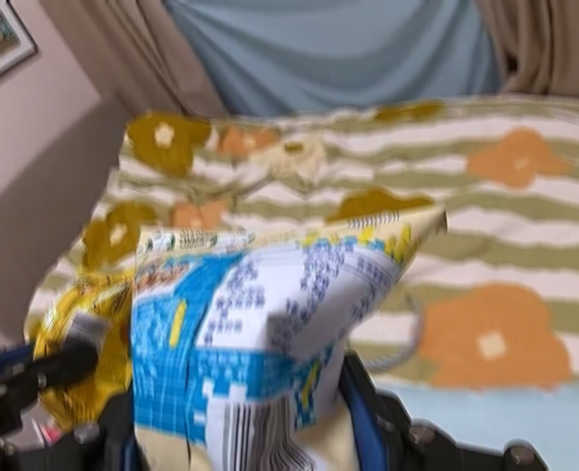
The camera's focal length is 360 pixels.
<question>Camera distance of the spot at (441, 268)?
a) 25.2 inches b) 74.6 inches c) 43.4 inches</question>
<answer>a)</answer>
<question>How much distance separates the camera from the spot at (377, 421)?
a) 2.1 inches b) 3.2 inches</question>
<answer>b)</answer>
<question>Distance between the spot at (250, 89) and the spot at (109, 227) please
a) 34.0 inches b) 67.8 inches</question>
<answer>a)</answer>
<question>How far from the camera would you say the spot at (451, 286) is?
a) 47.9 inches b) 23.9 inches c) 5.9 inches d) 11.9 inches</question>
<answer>b)</answer>
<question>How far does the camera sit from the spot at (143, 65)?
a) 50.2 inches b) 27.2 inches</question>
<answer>a)</answer>
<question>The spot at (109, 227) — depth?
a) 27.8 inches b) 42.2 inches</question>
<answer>b)</answer>
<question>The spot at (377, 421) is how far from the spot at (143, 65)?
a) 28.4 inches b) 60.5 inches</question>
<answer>b)</answer>
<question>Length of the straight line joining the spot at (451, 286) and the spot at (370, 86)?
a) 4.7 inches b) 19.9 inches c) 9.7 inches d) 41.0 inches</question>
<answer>d)</answer>
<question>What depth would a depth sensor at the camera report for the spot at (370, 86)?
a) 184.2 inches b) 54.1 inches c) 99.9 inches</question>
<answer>b)</answer>
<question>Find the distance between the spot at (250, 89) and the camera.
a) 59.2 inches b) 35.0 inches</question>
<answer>a)</answer>
